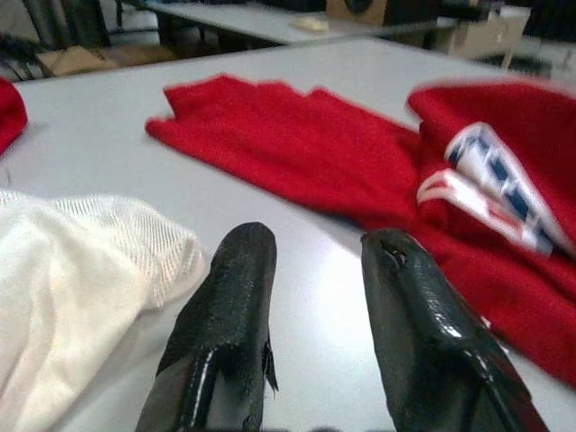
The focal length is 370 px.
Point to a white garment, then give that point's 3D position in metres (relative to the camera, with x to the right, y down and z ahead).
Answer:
[72, 288], at (-0.102, 0.033, 0.170)

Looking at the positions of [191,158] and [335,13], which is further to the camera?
[335,13]

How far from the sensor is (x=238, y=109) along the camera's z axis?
39.3 cm

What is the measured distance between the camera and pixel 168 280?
18.6cm

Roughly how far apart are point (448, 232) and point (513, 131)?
0.341 feet

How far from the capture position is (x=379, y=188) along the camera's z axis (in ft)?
0.874

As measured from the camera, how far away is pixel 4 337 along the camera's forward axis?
0.147 m

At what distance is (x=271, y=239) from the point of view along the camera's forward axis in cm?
8.9

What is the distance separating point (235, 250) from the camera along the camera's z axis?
0.258 ft

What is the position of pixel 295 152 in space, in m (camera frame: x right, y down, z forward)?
(0.007, -0.056, 0.308)

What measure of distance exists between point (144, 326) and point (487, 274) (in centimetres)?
17.5

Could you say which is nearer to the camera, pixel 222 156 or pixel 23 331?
pixel 23 331

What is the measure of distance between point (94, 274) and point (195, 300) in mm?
137

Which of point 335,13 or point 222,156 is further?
point 335,13

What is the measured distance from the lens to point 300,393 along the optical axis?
0.514 feet

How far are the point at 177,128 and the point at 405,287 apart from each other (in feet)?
1.095

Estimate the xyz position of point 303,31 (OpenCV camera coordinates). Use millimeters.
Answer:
(39, -444, 848)

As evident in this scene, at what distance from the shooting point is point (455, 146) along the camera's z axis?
0.828ft
